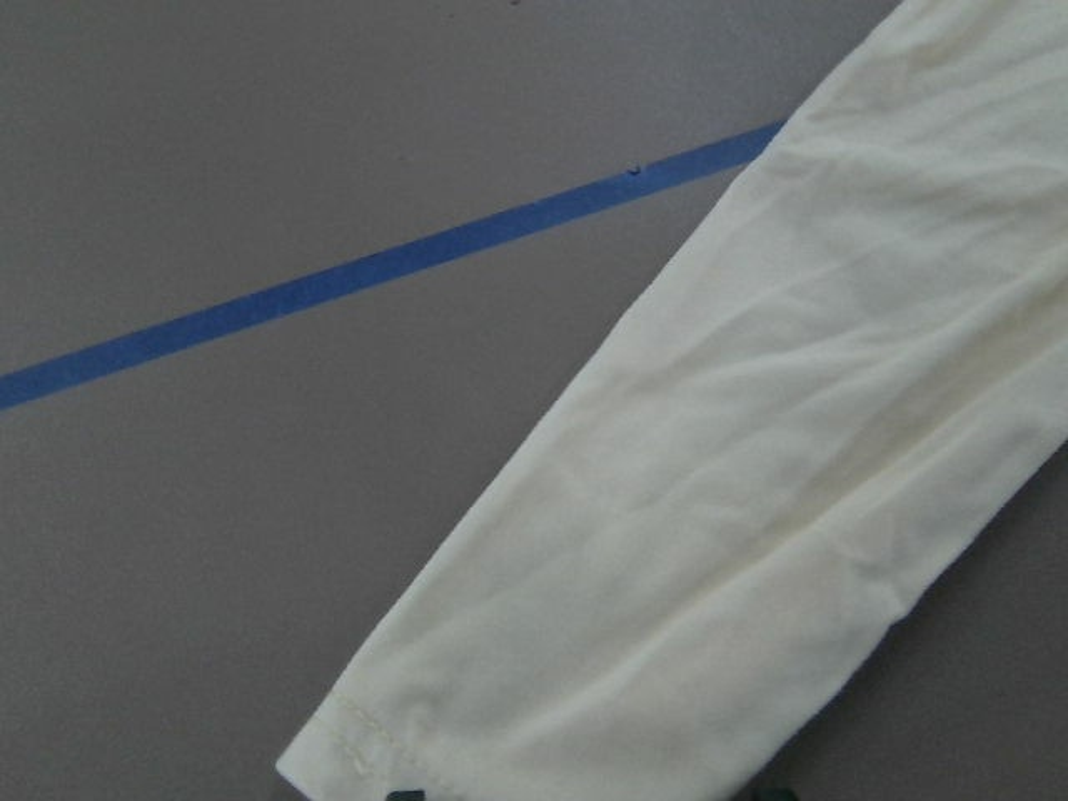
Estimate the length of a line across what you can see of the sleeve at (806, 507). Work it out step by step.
Physical size ≈ 9.5 cm
Opposite edges: (609, 333), (913, 602)
Apparent size = √((913 - 609)² + (602 - 333)²) = 406 px
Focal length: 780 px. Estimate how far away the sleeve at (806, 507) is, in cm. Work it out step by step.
Depth = focal length · physical size / apparent size = 780 · 9.5 / 406 = 18.3 cm
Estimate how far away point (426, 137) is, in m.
0.23
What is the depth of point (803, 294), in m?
0.21
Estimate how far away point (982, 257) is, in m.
0.21
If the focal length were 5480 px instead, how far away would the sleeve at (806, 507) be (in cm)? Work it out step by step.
Depth = focal length · physical size / apparent size = 5480 · 9.5 / 406 = 128.2 cm
